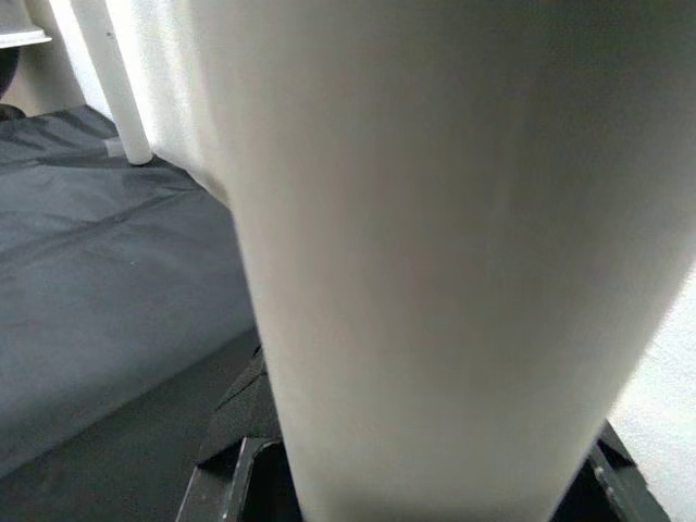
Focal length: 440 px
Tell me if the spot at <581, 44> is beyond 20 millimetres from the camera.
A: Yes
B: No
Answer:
A
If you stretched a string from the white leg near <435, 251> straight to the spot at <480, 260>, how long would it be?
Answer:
4 millimetres
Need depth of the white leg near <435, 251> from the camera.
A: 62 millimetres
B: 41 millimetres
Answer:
B
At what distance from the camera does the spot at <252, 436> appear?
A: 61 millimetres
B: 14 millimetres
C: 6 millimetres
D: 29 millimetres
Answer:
A
